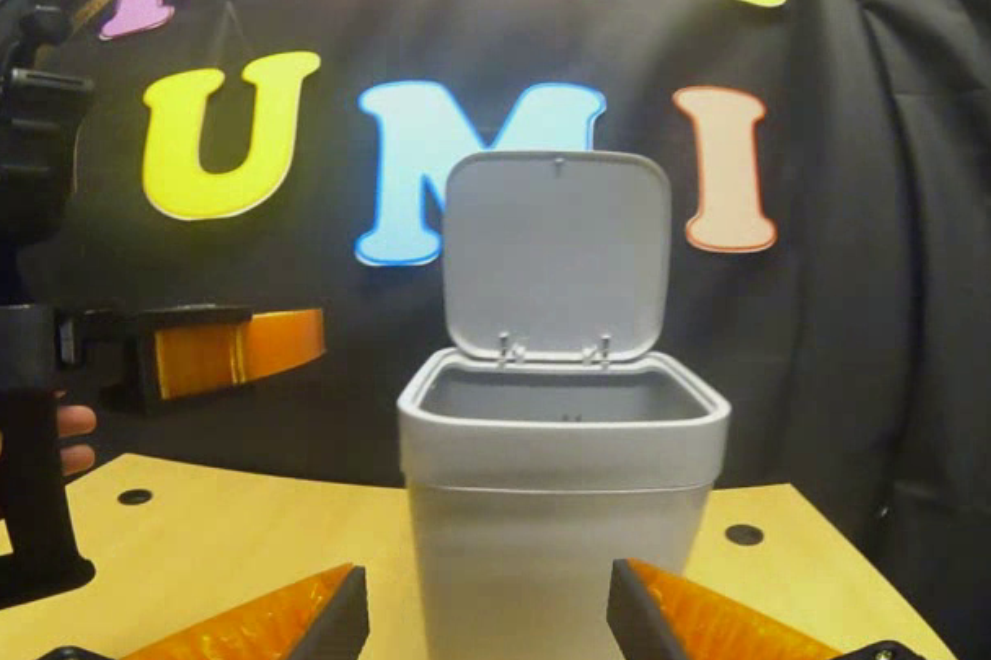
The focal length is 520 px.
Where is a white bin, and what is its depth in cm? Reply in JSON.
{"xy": [564, 431], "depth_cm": 26.9}
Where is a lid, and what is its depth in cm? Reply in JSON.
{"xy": [558, 215], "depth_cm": 44.5}
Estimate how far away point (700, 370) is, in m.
0.76
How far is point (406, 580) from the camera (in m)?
0.50
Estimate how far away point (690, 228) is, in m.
0.72
